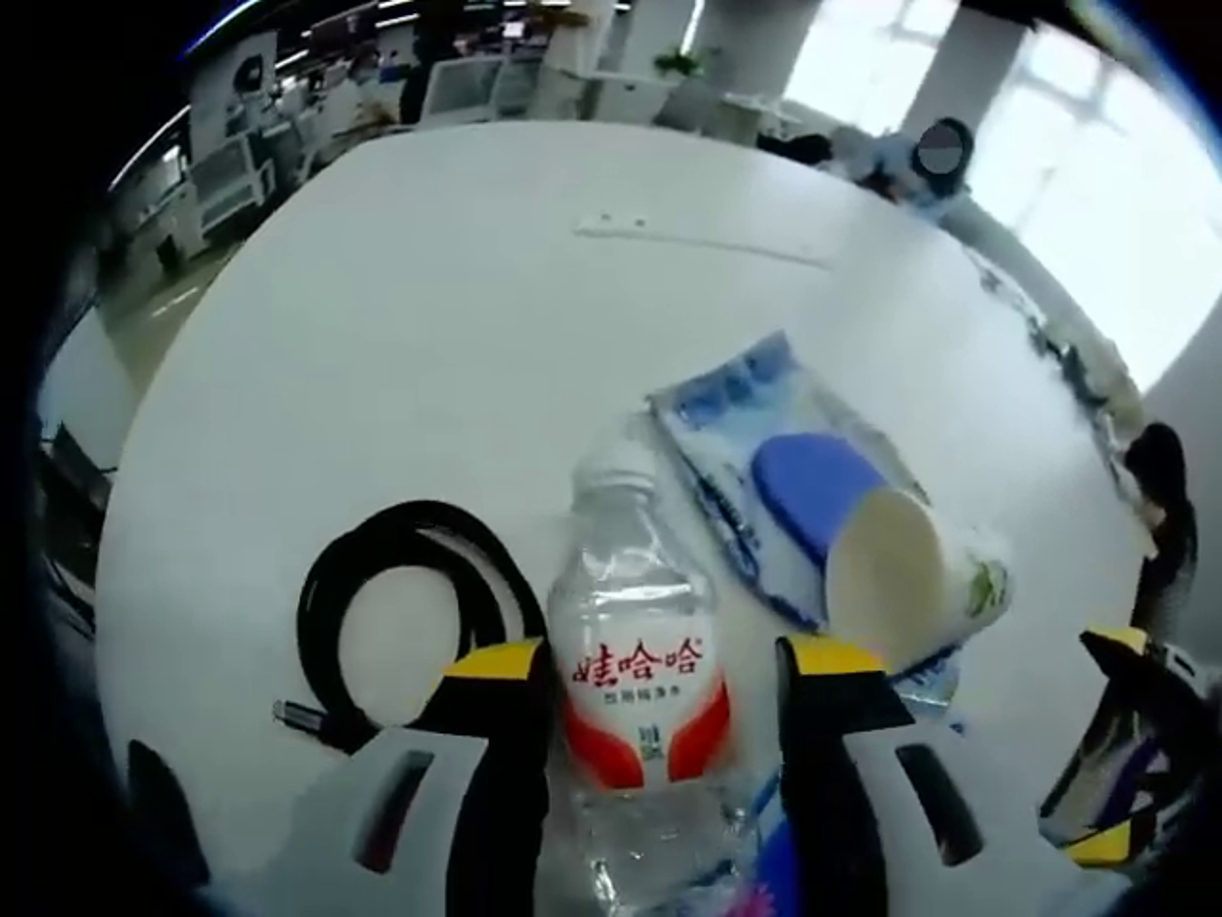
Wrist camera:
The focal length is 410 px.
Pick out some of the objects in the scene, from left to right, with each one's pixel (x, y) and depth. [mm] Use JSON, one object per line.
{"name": "black coiled cable", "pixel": [398, 535], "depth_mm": 141}
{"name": "clear plastic water bottle", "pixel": [631, 610], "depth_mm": 107}
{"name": "blue white plastic package", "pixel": [713, 425], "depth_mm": 205}
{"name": "blue oval object", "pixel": [810, 484], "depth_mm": 195}
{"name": "white paper cup", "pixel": [905, 583], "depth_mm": 125}

